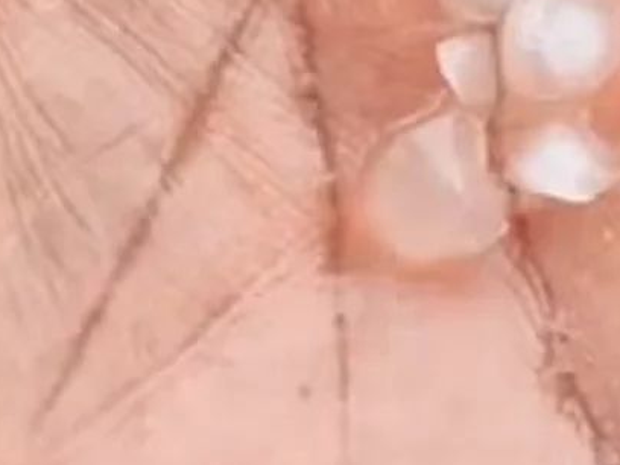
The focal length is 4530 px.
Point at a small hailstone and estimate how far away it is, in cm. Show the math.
Location: (435, 192)
Edges: (418, 266), (453, 108)
Span in the image = √((453 - 418)² + (266 - 108)²) = 162 px
Actual span ≈ 1.2 cm
Depth = focal length · actual span / span in the image = 4530 · 1.2 / 162 = 33.6 cm
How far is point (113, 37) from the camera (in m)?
0.33
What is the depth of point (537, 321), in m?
0.33
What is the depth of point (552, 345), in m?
0.32
